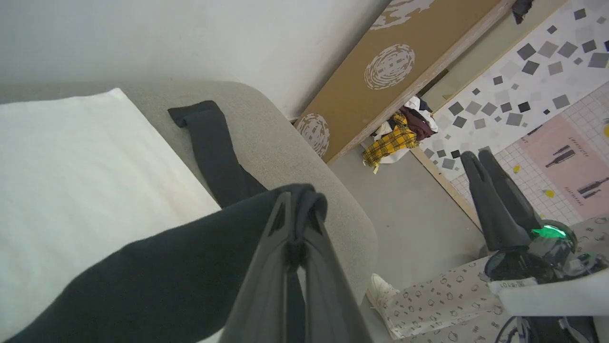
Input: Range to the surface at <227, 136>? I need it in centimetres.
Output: It's roughly 39.1 cm from the lens.
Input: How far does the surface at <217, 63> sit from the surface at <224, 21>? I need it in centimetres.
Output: I'd say 11.2 cm.
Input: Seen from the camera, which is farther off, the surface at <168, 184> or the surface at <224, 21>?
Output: The surface at <224, 21> is more distant.
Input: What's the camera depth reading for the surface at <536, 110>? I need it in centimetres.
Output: I'd estimate 148.6 cm.
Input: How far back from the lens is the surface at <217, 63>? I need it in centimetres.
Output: About 59.5 cm.
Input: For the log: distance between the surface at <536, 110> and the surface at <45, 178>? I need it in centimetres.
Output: ~222.9 cm
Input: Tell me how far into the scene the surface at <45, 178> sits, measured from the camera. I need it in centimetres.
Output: Estimated at 22.3 cm.
